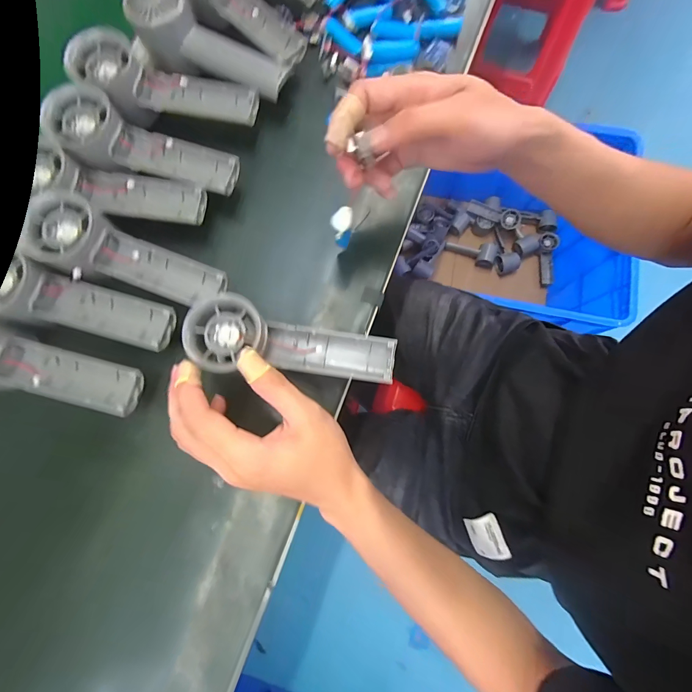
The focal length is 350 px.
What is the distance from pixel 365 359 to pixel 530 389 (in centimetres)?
22.7

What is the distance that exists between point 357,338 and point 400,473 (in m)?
0.26

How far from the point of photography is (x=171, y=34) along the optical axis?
0.32m

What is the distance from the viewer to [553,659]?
282mm

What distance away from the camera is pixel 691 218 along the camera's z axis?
30.7 centimetres

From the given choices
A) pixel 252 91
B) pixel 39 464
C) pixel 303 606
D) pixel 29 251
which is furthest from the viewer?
pixel 303 606

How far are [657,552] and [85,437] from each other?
445mm

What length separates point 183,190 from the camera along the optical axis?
12.16 inches

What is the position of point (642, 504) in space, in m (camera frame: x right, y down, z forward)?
(0.217, 0.115, 0.252)

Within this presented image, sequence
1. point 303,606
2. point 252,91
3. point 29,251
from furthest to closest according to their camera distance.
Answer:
point 303,606
point 252,91
point 29,251

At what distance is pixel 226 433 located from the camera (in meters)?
0.21

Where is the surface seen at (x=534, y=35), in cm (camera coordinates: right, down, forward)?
(66.4, -109.6, 122.0)

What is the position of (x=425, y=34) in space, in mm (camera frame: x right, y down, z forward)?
(82, -322, 357)

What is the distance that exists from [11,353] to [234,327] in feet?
0.58

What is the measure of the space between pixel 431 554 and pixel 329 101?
0.43 meters

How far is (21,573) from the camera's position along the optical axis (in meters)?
0.28

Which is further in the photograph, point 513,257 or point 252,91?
point 513,257

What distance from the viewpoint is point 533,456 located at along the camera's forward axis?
37.5 cm

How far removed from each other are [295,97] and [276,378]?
320 millimetres

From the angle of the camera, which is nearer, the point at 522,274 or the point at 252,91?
the point at 252,91

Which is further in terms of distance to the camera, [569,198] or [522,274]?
[522,274]

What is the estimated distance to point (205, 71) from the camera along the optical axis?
0.34 metres

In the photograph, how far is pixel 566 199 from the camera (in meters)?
0.30
